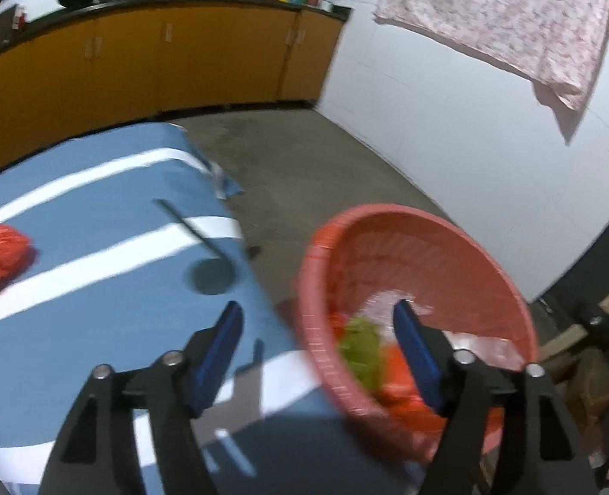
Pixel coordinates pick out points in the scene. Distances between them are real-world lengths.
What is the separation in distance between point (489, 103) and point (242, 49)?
133.2 cm

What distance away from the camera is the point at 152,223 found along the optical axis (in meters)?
0.193

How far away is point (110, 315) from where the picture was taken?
137 mm

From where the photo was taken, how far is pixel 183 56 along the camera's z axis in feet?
3.355

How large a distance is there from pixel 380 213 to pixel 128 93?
146.6 centimetres

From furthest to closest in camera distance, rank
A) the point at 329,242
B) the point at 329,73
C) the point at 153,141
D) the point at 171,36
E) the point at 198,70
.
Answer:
1. the point at 329,73
2. the point at 198,70
3. the point at 171,36
4. the point at 153,141
5. the point at 329,242

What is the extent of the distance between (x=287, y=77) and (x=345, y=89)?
0.400 meters

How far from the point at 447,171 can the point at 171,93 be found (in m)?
1.555

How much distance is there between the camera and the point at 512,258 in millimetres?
1006

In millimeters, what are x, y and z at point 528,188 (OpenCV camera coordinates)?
(996, -258, 848)

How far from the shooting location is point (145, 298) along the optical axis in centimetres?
15.2

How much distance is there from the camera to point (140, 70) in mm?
943

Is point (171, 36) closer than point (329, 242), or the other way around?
point (329, 242)

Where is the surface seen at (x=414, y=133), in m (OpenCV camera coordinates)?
(0.599, -0.622, 1.270)

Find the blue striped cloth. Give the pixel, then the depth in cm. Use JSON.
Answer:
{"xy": [105, 226], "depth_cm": 17.9}

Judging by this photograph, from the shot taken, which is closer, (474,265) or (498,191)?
(474,265)

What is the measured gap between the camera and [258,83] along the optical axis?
141.5 centimetres

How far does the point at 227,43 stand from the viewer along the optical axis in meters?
1.097
